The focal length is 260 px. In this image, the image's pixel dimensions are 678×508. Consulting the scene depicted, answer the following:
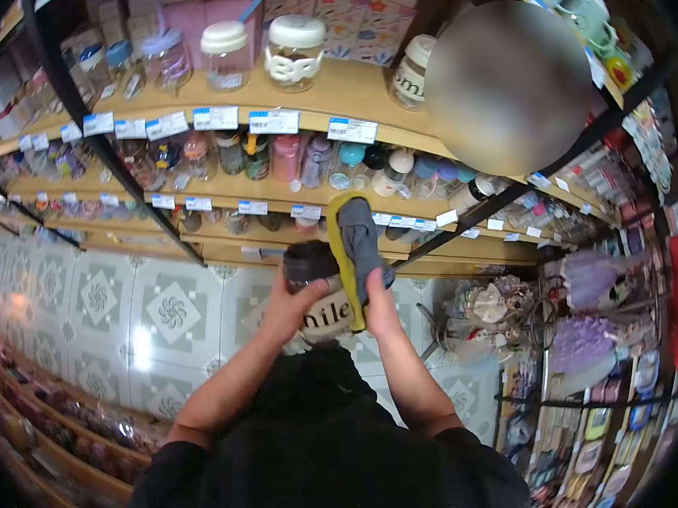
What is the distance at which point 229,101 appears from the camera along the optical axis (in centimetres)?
37.3

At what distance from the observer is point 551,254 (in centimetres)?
124.2

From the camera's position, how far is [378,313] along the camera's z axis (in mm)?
317

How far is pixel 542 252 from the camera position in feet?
3.958

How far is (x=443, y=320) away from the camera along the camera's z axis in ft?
4.284

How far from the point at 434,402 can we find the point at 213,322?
3.930ft

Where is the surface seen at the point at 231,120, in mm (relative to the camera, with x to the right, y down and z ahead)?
(-171, -212, 349)

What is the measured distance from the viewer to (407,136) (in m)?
0.446

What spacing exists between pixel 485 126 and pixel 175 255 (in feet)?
4.896

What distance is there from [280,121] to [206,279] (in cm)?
116.0

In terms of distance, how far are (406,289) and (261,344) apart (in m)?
1.293

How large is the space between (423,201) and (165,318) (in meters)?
1.341

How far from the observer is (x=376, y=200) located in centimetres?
72.1

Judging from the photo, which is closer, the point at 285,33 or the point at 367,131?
the point at 285,33

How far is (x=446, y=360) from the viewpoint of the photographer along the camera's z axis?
131.6 cm

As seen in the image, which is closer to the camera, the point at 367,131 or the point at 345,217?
the point at 345,217

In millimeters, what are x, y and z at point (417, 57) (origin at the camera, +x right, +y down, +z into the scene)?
(129, -311, 315)

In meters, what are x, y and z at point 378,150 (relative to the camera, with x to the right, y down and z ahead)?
(0.099, -0.251, 0.596)

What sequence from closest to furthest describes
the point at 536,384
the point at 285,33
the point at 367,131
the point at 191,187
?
the point at 285,33
the point at 367,131
the point at 191,187
the point at 536,384

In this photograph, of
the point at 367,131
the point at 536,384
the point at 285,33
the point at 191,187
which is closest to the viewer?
the point at 285,33

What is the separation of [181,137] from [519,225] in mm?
1131

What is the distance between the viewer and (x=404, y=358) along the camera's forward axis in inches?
13.35
